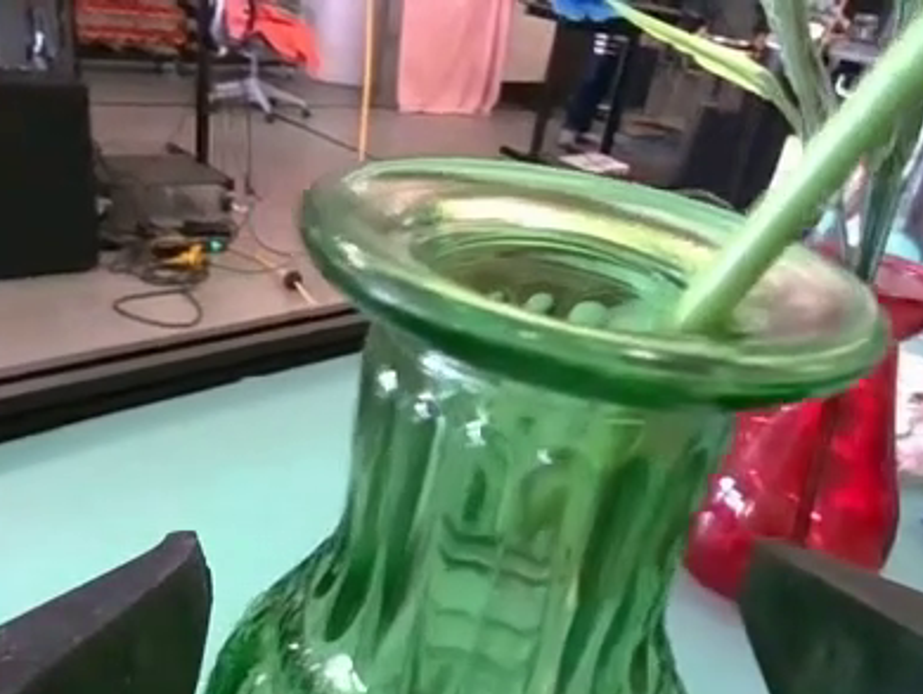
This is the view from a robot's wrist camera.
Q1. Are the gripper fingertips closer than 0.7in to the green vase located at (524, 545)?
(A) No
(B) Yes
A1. A

